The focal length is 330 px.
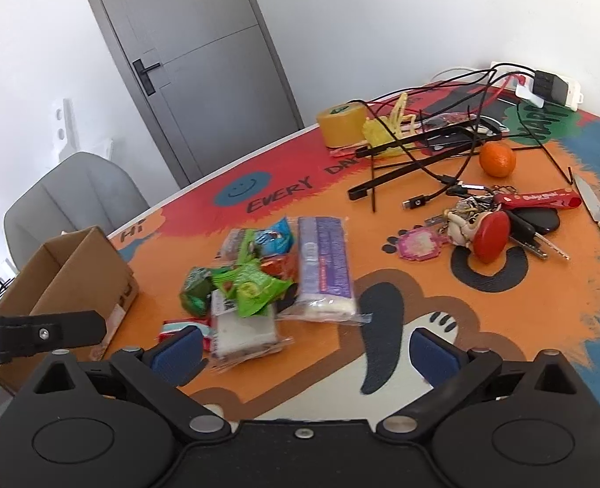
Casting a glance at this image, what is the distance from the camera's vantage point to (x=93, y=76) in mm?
1424

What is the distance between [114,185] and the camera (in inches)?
35.88

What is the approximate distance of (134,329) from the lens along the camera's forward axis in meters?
0.32

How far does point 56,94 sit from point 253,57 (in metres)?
1.22

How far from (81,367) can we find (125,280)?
0.30 m

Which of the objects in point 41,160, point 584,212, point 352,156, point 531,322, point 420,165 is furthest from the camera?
point 41,160

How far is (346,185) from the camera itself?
1.307 feet

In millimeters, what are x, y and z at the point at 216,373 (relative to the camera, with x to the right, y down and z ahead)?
(-67, 103, 243)

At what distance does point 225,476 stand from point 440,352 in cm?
8.0

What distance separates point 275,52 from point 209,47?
404mm

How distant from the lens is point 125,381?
0.07m

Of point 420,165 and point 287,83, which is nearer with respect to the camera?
point 420,165

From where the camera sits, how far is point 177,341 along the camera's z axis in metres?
0.10

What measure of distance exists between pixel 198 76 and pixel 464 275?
1898 millimetres

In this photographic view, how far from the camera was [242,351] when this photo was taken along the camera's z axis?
0.23 m

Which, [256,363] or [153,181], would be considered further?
[153,181]

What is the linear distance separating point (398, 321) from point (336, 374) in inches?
2.36

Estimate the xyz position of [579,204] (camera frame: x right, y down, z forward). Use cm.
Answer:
(27.4, -4.0, 23.4)

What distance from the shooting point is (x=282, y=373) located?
22.6cm

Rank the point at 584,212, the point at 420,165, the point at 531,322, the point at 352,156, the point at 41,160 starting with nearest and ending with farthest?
the point at 531,322, the point at 584,212, the point at 420,165, the point at 352,156, the point at 41,160

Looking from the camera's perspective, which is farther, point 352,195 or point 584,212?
point 352,195

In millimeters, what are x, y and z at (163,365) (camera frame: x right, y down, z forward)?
(-44, 39, 95)

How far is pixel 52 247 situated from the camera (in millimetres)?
367
